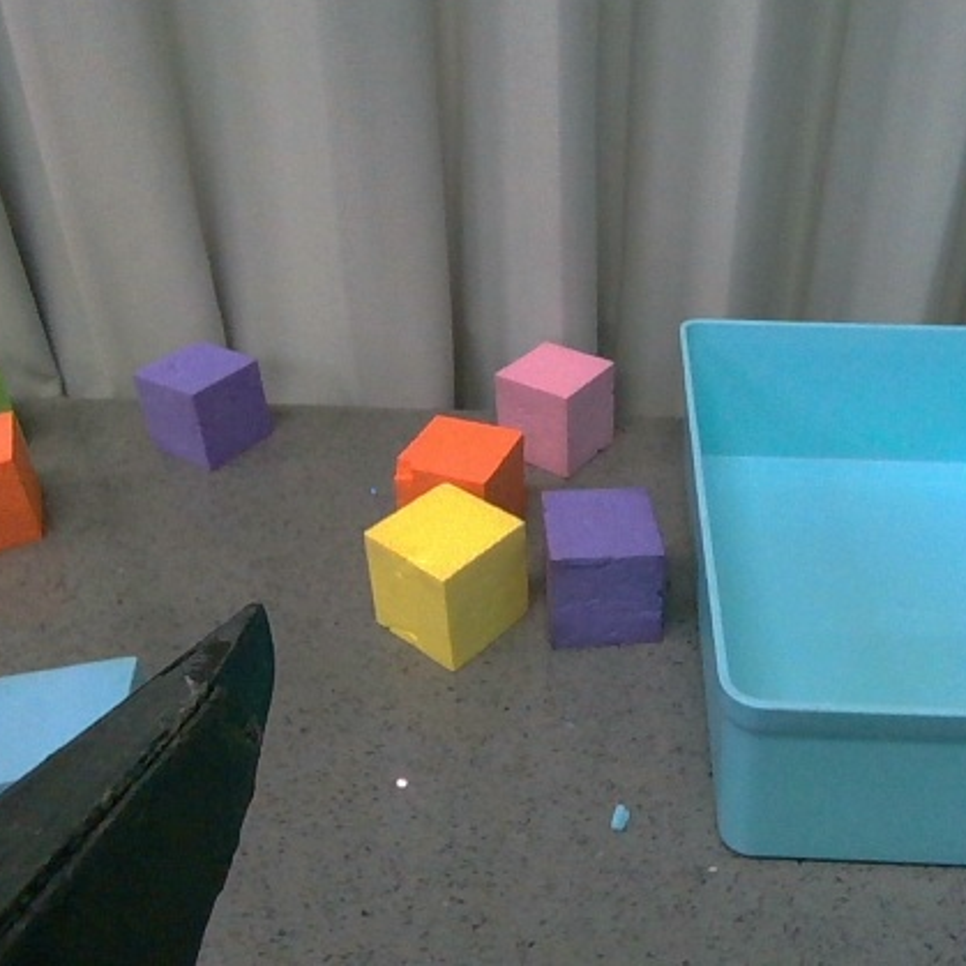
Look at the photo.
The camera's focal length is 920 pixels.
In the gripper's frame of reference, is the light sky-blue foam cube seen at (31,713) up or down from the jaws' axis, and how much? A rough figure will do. down: 22 centimetres
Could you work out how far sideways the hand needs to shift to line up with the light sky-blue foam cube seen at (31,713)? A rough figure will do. left: 22 centimetres
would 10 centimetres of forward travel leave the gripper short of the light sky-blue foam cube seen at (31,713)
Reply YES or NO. YES
